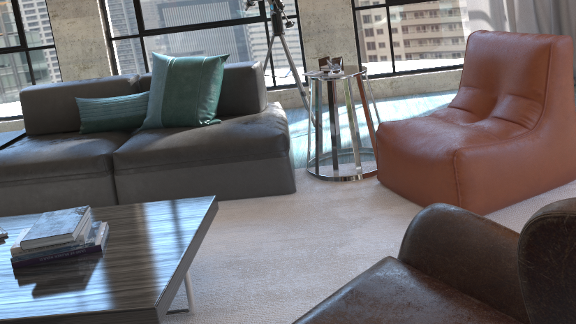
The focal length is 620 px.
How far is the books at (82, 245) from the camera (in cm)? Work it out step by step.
Endpoints: (10, 249), (108, 235)
Actual size: about 38.4 cm
Apparent size = sqrt((108 - 10)^2 + (249 - 235)^2) = 99 px
Distance = focal length * actual size / apparent size = 620 * 38.4 / 99 = 240.5 cm
